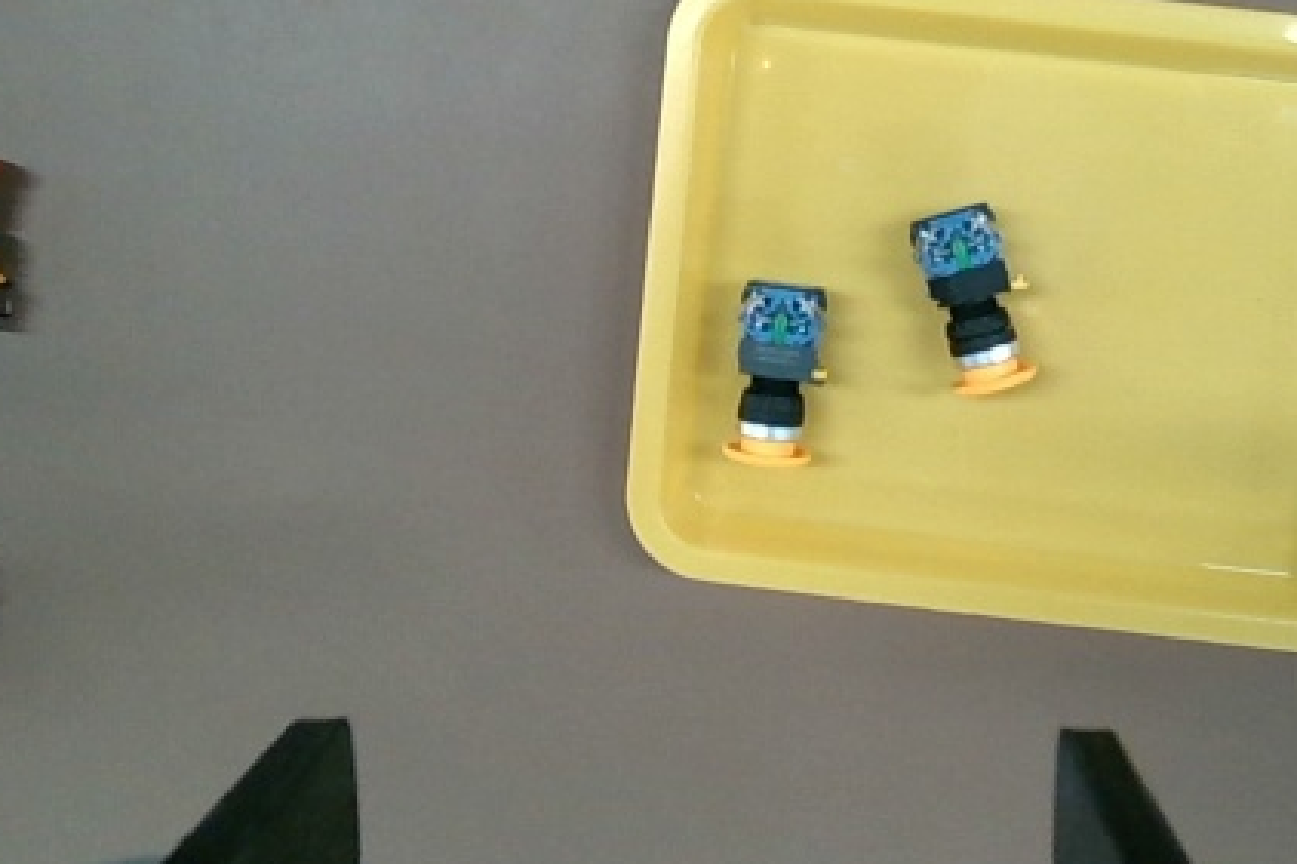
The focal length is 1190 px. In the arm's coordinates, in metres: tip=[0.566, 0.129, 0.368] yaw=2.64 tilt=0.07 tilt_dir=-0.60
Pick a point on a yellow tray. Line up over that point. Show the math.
Yellow tray: pixel (1230, 189)
Going straight down, the gripper lands at: (817, 375)
Offset right in the image ≈ 0.178 m
Offset up in the image ≈ 0.077 m
Image right, in the arm's axes = (cos(yaw), sin(yaw)) = (cos(2.64), sin(2.64)) = (-0.877, 0.481)
Image up, in the arm's axes = (-sin(yaw), cos(yaw)) = (-0.481, -0.877)
Move = offset right × image right + offset up × image up = 0.178 × (-0.877, 0.481) + 0.077 × (-0.481, -0.877) = (-0.193, 0.018) m
Goal = tip + move = (0.566, 0.129) + (-0.193, 0.018) = (0.373, 0.147) m
Distance to move = √((-0.193)² + 0.018²) = 0.194 m
Already lined up (within 0.02 m)? 0.194 ≥ 0.02, so no
